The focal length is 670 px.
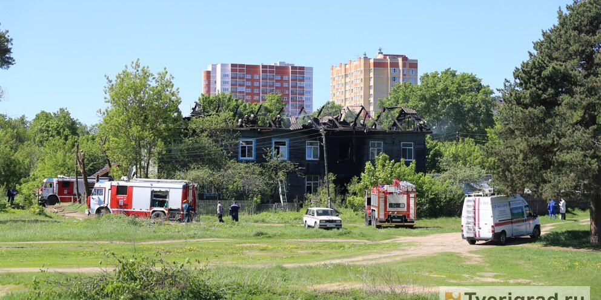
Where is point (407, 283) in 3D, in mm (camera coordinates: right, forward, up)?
(3100, 19422, -3873)

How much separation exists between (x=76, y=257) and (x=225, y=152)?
118ft

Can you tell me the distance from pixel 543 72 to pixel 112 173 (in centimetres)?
4080

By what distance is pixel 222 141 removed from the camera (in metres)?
61.4

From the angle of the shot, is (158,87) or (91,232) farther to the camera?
(158,87)

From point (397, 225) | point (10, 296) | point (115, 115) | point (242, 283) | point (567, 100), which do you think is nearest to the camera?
point (10, 296)

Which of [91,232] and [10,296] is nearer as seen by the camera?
[10,296]

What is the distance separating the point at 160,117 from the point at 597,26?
3707 centimetres

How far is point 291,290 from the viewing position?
59.1 ft

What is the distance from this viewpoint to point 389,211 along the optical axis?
4531cm

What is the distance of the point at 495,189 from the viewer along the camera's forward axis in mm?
33281

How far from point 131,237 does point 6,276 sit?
15635 millimetres

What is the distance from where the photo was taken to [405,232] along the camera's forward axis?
1666 inches

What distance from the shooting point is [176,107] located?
5812cm

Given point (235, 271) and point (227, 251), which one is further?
point (227, 251)

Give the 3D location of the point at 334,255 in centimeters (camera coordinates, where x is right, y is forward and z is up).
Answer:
(147, 2870, -453)

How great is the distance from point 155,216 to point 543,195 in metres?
25.9

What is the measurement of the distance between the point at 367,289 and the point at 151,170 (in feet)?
157

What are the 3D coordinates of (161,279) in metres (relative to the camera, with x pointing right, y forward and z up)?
(-3.39, 16.33, -3.17)

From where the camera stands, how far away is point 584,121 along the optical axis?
31438mm

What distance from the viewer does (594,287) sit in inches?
766

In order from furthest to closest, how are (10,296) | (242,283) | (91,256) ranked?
(91,256), (242,283), (10,296)

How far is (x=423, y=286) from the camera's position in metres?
19.0
